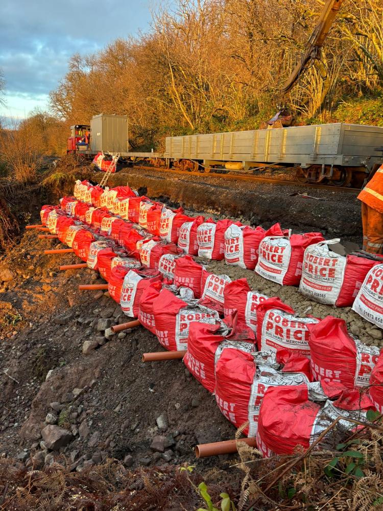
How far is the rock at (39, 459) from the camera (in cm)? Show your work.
Edge pixels: (39, 451), (39, 468)
Real size ≈ 15.6 cm
Size in the image = 468 - 451 = 17 px
Focal length ≈ 340 px
Distance from the camera = focal length · real size / size in the image = 340 · 15.6 / 17 = 312.0 cm
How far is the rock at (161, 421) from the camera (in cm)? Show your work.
Edge pixels: (162, 414), (162, 430)
Real size ≈ 14.9 cm
Size in the image = 430 - 414 = 16 px
Distance from the camera = focal length · real size / size in the image = 340 · 14.9 / 16 = 316.6 cm
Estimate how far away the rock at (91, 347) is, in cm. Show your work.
Edge pixels: (82, 346), (98, 346)
Real size ≈ 21.6 cm
Size in the image = 98 - 82 = 16 px
Distance from the camera = focal length · real size / size in the image = 340 · 21.6 / 16 = 459.0 cm
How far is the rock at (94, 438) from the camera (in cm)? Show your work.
Edge pixels: (98, 431), (90, 447)
Real size ≈ 16.2 cm
Size in the image = √((98 - 90)² + (447 - 431)²) = 18 px
Distance from the camera = focal length · real size / size in the image = 340 · 16.2 / 18 = 306.0 cm
